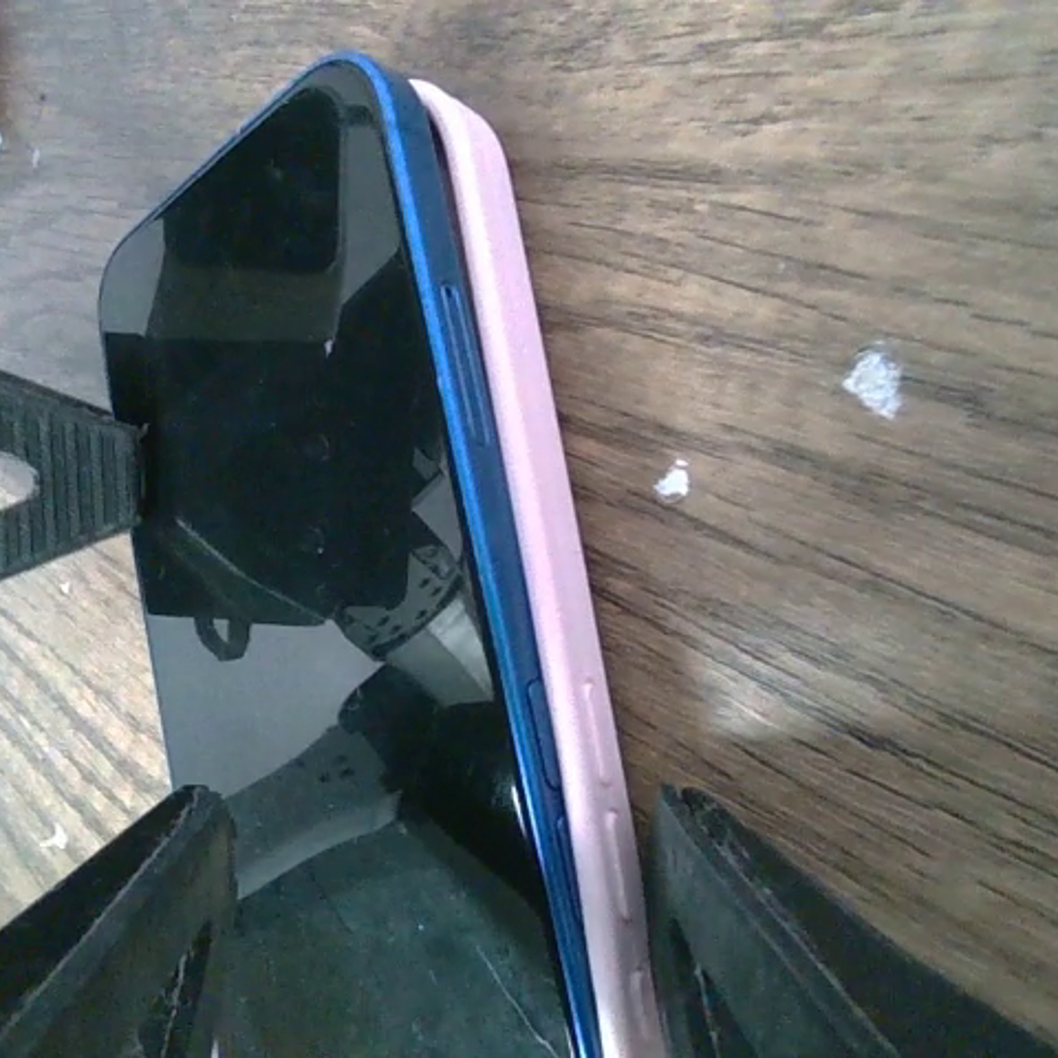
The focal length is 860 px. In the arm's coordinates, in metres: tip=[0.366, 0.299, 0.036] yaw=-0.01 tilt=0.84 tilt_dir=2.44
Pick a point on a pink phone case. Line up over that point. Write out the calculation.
Pink phone case: at (558, 594)
Spot straight below the gripper: (460, 832)
Offset right in the picture ≈ 0.011 m
Offset up in the picture ≈ 0.027 m
Picture right, in the arm's axes = (cos(yaw), sin(yaw)) = (cos(-0.01), sin(-0.01)) = (1.000, -0.010)
Picture up, in the arm's axes = (-sin(yaw), cos(yaw)) = (0.010, 1.000)
Move = offset right * picture right + offset up * picture up = 0.011 * (1.000, -0.010) + 0.027 * (0.010, 1.000) = (0.011, 0.027) m
Target = tip + move = (0.366, 0.299) + (0.011, 0.027) = (0.377, 0.326) m
Length of the move = sqrt(0.011^2 + 0.027^2) = 0.029 m
Lined up before the move (within 0.02 m)? 0.029 >= 0.02, so no
